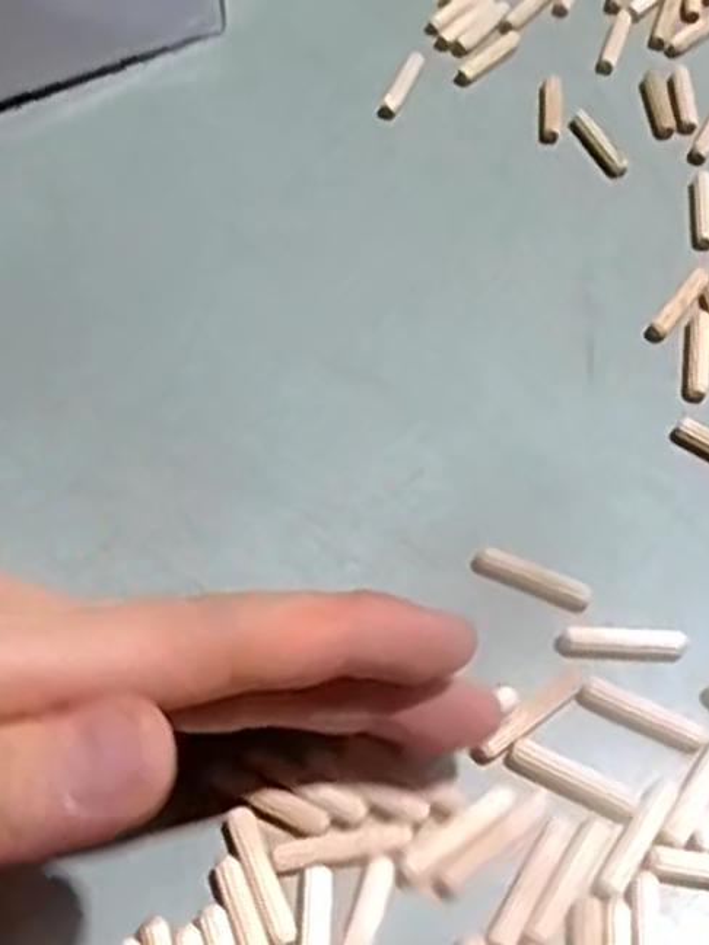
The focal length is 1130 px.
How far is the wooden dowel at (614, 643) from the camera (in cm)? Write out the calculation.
Edges: (554, 641), (687, 647)
Physical size: about 3.1 cm
Apparent size = sqrt((687 - 554)^2 + (647 - 641)^2) = 133 px
Distance from the camera = focal length * physical size / apparent size = 1130 * 3.1 / 133 = 26.3 cm
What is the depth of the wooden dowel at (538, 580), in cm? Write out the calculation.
Edges: (474, 556), (589, 602)
Physical size: about 3.0 cm
Apparent size = sqrt((589 - 474)^2 + (602 - 556)^2) = 124 px
Distance from the camera = focal length * physical size / apparent size = 1130 * 3.0 / 124 = 27.3 cm
